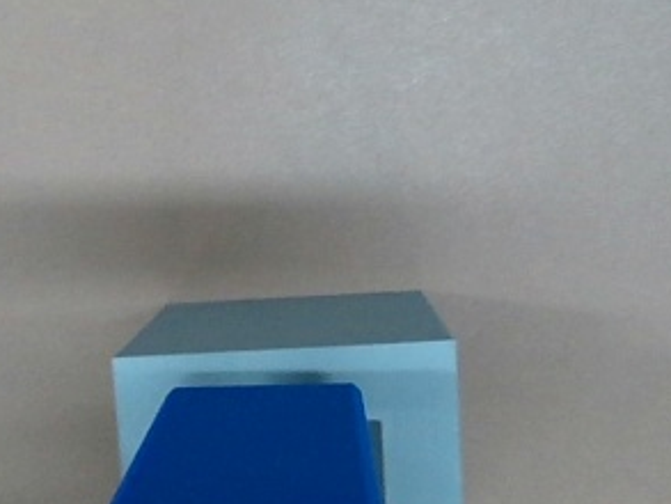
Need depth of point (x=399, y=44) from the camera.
29.9 centimeters
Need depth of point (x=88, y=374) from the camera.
31.1 centimeters
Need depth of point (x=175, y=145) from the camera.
30.1 centimeters
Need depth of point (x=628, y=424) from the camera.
31.7 centimeters
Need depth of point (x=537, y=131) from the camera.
30.3 centimeters
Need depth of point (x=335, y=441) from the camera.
17.4 centimeters
